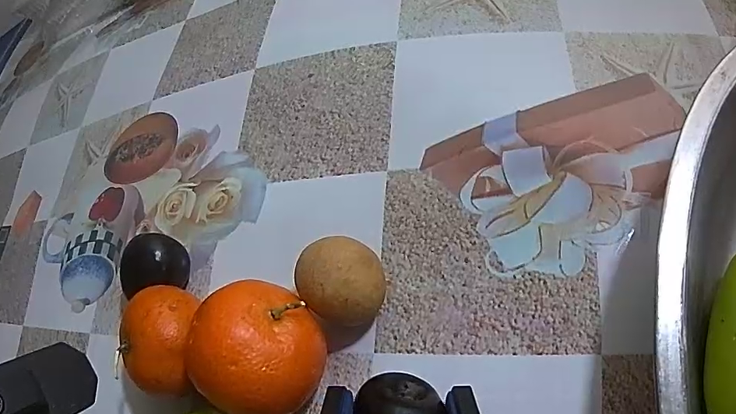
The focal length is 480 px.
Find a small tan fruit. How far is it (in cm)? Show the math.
Position in the image: (341, 282)
Edge pixels: (294, 281), (385, 281)
Span in pixels = 385 - 294 = 91 px
Physical span: about 2.5 cm
Depth = focal length * physical span / span in pixels = 480 * 2.5 / 91 = 13.2 cm
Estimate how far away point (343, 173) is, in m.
0.165
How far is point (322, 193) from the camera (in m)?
0.164
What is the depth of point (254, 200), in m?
0.173
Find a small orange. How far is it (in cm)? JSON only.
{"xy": [255, 342], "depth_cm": 11.7}
